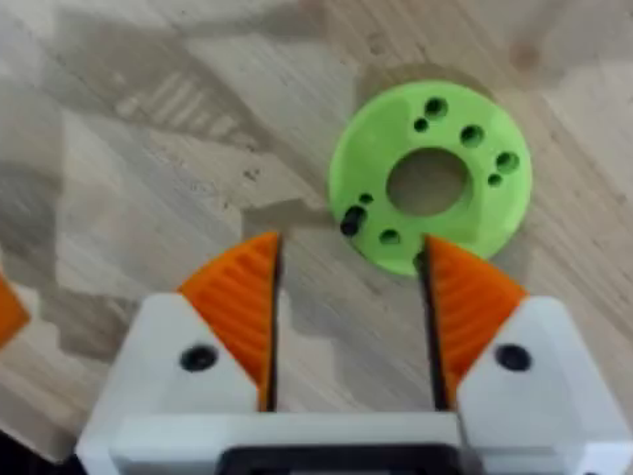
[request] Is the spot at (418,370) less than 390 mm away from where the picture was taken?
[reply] Yes.
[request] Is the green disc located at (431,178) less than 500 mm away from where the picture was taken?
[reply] Yes.
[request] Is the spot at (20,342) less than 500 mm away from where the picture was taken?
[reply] Yes.
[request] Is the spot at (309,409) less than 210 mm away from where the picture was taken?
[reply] No.
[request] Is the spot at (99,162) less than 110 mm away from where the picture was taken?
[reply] No.
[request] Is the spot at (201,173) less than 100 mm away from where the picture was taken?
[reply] No.
